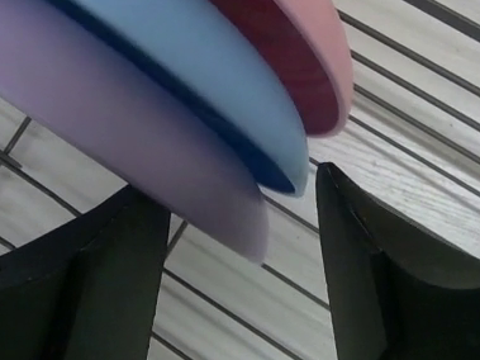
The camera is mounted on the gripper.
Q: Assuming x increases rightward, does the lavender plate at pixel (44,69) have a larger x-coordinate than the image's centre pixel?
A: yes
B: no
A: B: no
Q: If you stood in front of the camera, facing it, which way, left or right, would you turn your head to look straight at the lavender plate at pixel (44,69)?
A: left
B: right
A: B: right
